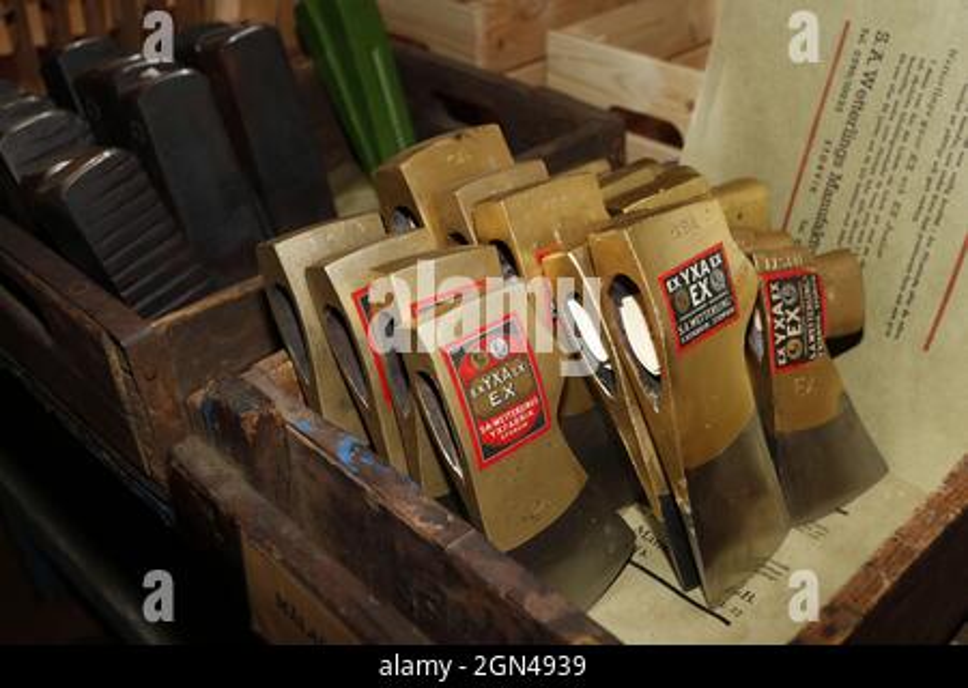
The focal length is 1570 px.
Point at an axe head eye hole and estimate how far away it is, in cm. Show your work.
Location: (637, 334)
Endpoints: (618, 278), (657, 407)
Span in pixels = sqrt((657 - 618)^2 + (407 - 278)^2) = 135 px
True span ≈ 5.7 cm
Distance = focal length * true span / span in pixels = 1570 * 5.7 / 135 = 66.3 cm
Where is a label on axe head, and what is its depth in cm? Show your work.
Location: (500, 390)
Endpoints: (489, 325), (510, 454)
Span in pixels = sqrt((510 - 489)^2 + (454 - 325)^2) = 131 px
True span ≈ 5.3 cm
Distance = focal length * true span / span in pixels = 1570 * 5.3 / 131 = 63.5 cm
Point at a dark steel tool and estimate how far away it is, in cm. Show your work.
Location: (698, 377)
Endpoints: (655, 213), (745, 579)
Span in pixels = sqrt((745 - 655)^2 + (579 - 213)^2) = 377 px
True span ≈ 15.9 cm
Distance = focal length * true span / span in pixels = 1570 * 15.9 / 377 = 66.2 cm
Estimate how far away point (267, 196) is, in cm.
85.1
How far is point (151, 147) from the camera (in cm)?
77.7
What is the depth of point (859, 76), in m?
0.751
